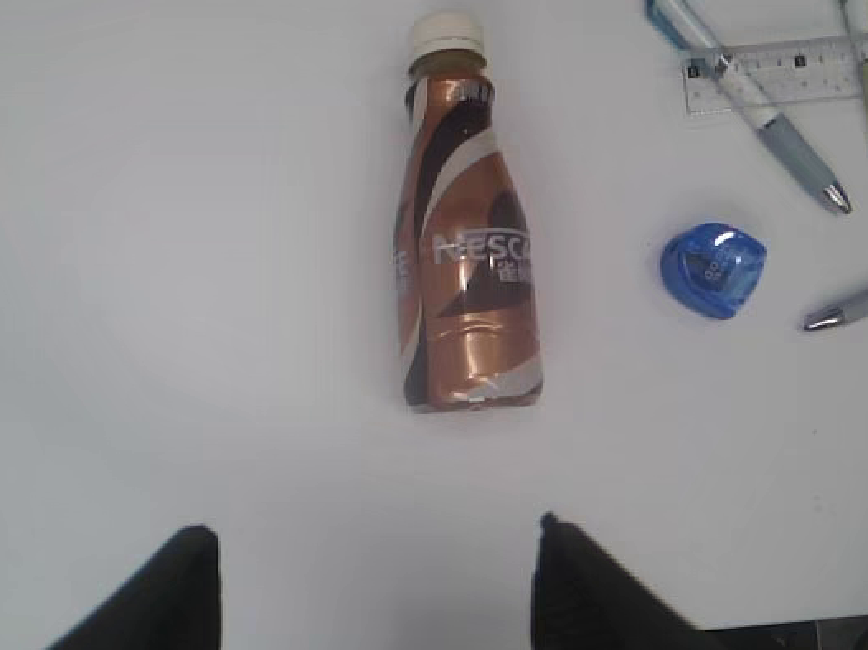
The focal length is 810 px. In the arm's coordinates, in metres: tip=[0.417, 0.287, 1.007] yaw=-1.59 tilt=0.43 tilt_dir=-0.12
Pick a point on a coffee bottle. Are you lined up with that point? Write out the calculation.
Coffee bottle: pixel (462, 240)
Spot straight below the gripper: (345, 469)
Error right in the image ~ 0.043 m
Error up in the image ~ 0.093 m
Image right, in the arm's axes = (cos(yaw), sin(yaw)) = (cos(-1.59), sin(-1.59)) = (-0.019, -1.000)
Image up, in the arm's axes = (-sin(yaw), cos(yaw)) = (1.000, -0.019)
Move = error right * image right + error up * image up = 0.043 * (-0.019, -1.000) + 0.093 * (1.000, -0.019) = (0.092, -0.045) m
Goal = tip + move = (0.417, 0.287) + (0.092, -0.045) = (0.509, 0.242) m
Distance to move = sqrt(0.092**2 + (-0.045)**2) = 0.102 m
Lined up (within 0.02 m)? 0.102 >= 0.02, so no
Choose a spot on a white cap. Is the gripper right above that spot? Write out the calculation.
White cap: pixel (439, 32)
Spot straight below the gripper: (345, 469)
Error right in the image ~ 0.036 m
Error up in the image ~ 0.182 m
Image right, in the arm's axes = (cos(yaw), sin(yaw)) = (cos(-1.59), sin(-1.59)) = (-0.019, -1.000)
Image up, in the arm's axes = (-sin(yaw), cos(yaw)) = (1.000, -0.019)
Move = error right * image right + error up * image up = 0.036 * (-0.019, -1.000) + 0.182 * (1.000, -0.019) = (0.181, -0.039) m
Goal = tip + move = (0.417, 0.287) + (0.181, -0.039) = (0.598, 0.248) m
Distance to move = sqrt(0.181**2 + (-0.039)**2) = 0.185 m
Lined up (within 0.02 m)? 0.185 >= 0.02, so no
